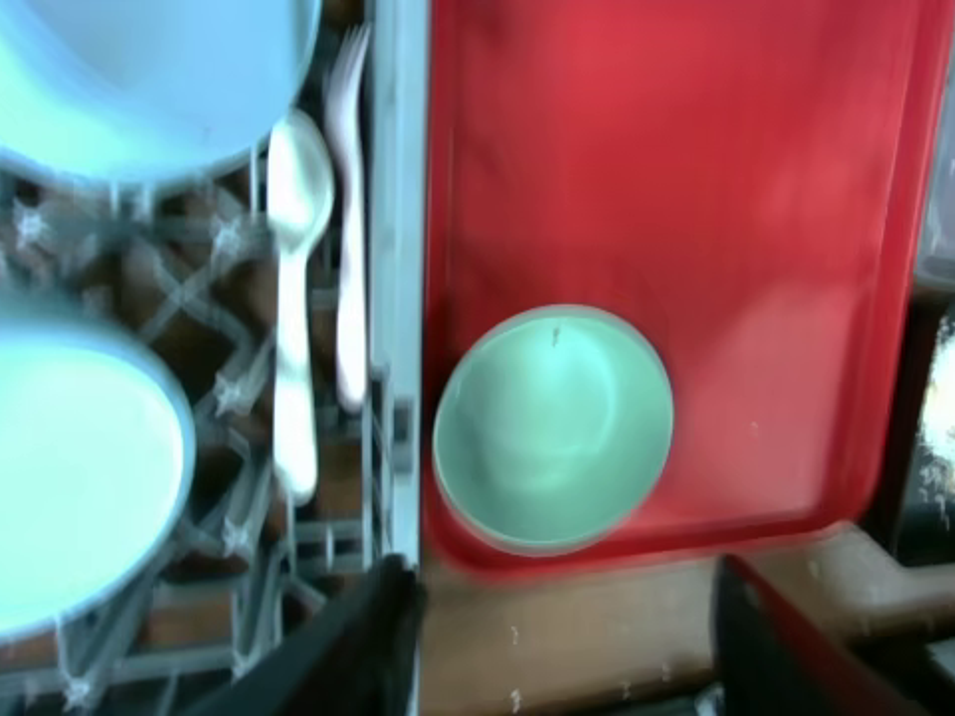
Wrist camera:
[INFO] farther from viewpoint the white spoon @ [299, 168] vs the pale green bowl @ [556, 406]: the pale green bowl
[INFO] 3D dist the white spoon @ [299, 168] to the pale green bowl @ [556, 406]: 17 cm
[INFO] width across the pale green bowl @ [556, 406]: 13 cm
